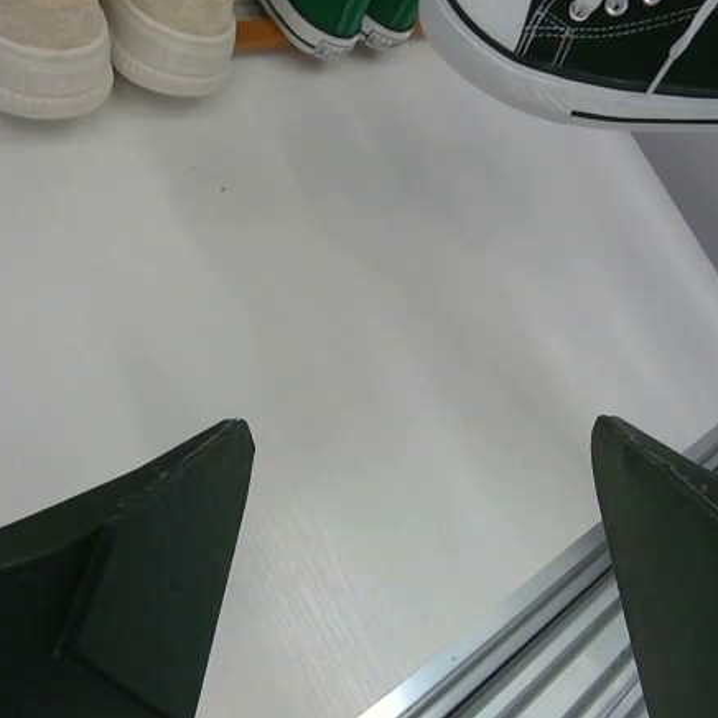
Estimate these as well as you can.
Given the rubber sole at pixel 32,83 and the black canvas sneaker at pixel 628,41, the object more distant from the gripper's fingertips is the rubber sole.
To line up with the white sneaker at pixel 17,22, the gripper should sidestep left.
